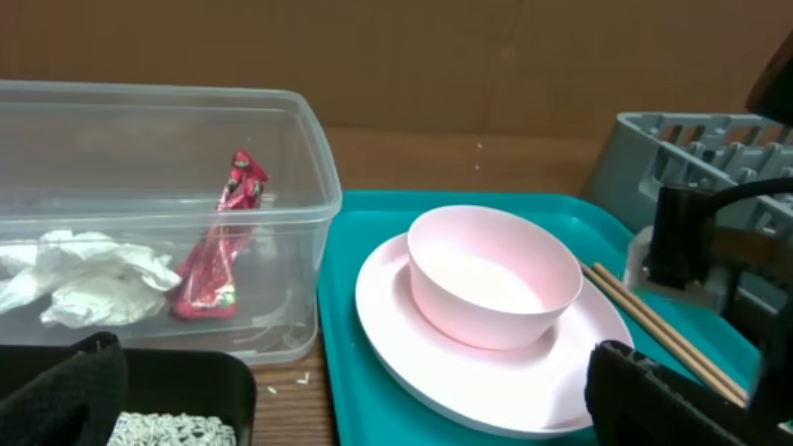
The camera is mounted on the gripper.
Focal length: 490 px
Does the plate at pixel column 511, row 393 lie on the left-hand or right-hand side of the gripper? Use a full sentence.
Relative to the end effector, the plate falls on the right.

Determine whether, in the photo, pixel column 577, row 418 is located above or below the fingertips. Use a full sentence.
In the photo, pixel column 577, row 418 is below the fingertips.

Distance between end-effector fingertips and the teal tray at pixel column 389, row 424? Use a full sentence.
The distance from the fingertips to the teal tray is 19.9 centimetres.

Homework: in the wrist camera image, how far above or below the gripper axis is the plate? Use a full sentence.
On the wrist cam picture, the plate is away from where the fingers aim, vertically, by 16.5 centimetres down.

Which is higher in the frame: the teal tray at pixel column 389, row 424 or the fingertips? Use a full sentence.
In the frame, the fingertips appear higher than the teal tray at pixel column 389, row 424.

